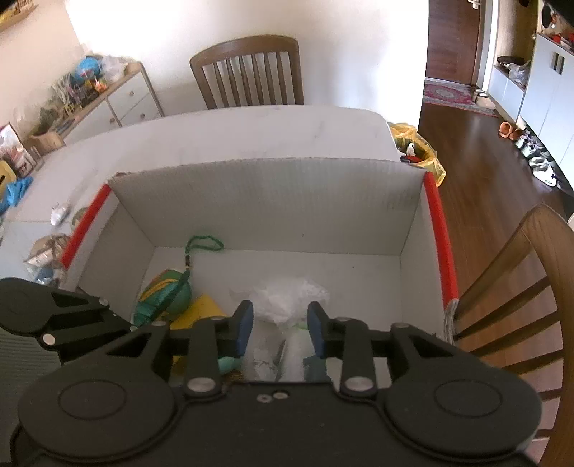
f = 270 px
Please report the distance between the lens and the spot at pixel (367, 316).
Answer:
20.7 cm
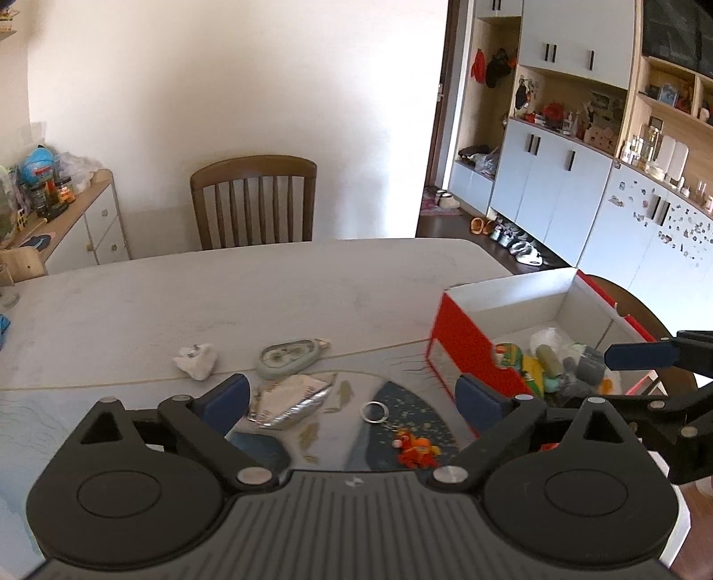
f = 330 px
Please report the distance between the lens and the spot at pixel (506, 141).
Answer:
218.4 cm
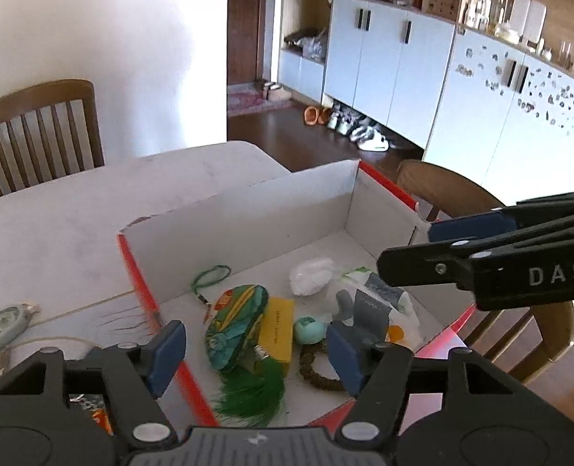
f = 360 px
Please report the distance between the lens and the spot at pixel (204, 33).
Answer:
110.2 cm
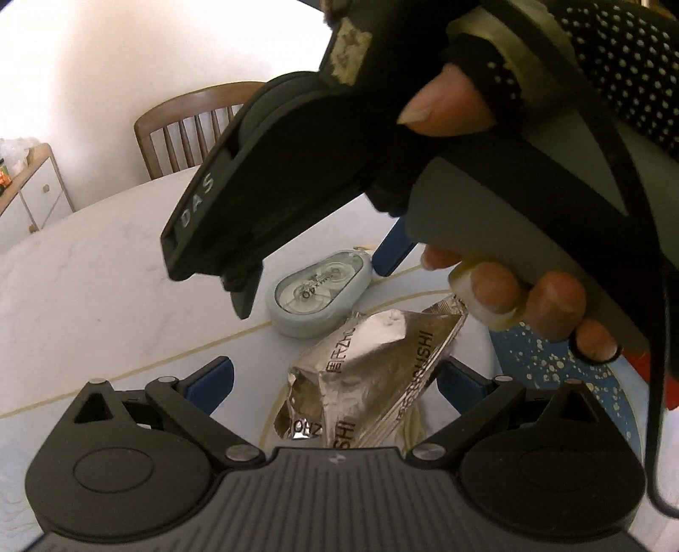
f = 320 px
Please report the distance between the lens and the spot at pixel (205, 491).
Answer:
4.7 cm
